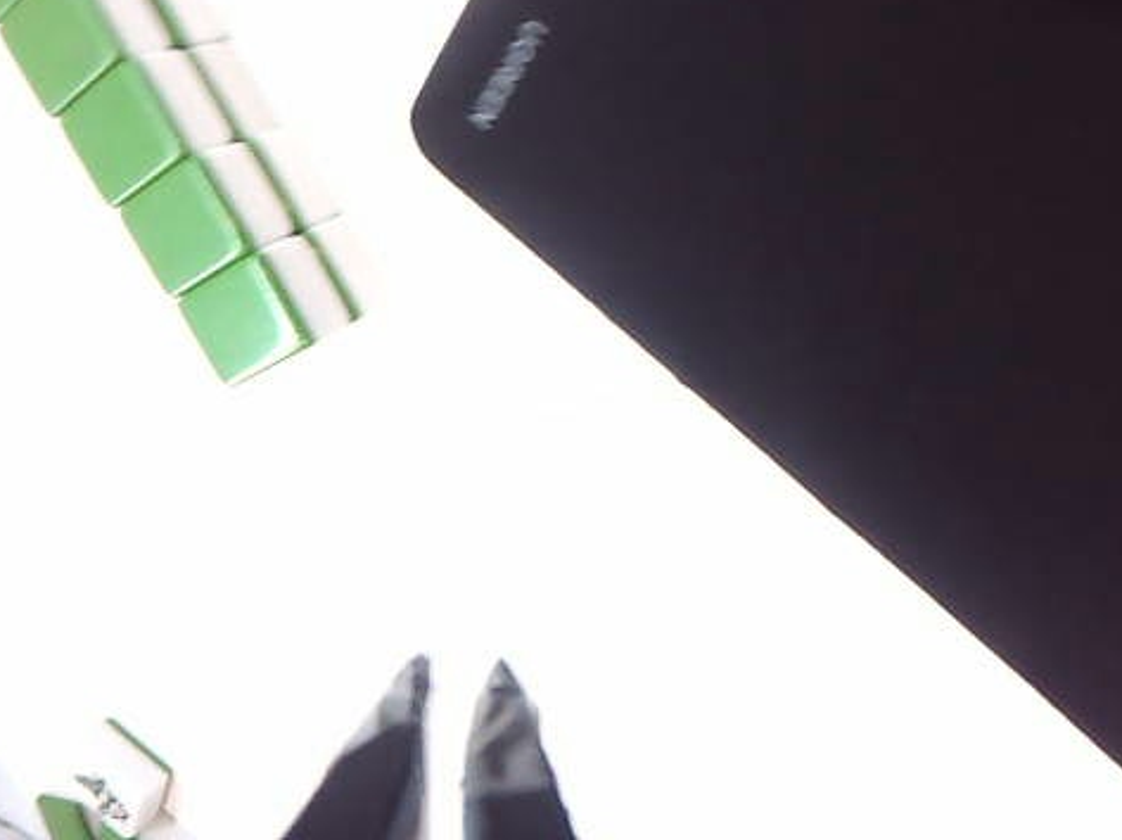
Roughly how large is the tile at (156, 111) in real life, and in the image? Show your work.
Real size: about 4.4 cm
Edges: (81, 155), (204, 84)
Size in pixels = sqrt((204 - 81)^2 + (155 - 84)^2) = 142 px
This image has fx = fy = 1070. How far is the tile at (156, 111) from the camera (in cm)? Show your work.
Distance = focal length * real size / size in pixels = 1070 * 4.4 / 142 = 33.2 cm
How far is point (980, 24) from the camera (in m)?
0.243
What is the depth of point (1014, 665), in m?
0.289
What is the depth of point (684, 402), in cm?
31.4
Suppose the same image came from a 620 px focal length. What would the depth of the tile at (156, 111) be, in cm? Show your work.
Distance = focal length * real size / size in pixels = 620 * 4.4 / 142 = 19.2 cm
